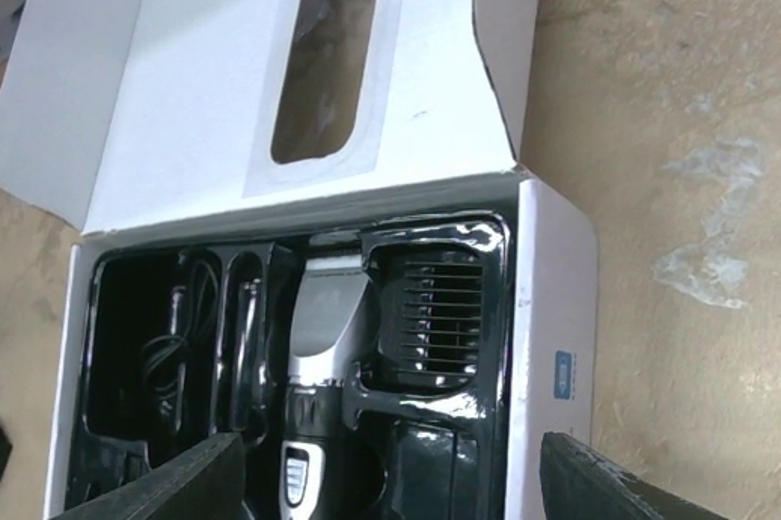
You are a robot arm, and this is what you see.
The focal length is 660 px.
Is the black-and-silver clipper seen at (333, 321) located on the left relative to the gripper in this image? (Y/N)
Y
Would the black-and-silver clipper seen at (333, 321) remain out ahead of the end effector after it moves 200 millimeters forward? (Y/N)
N
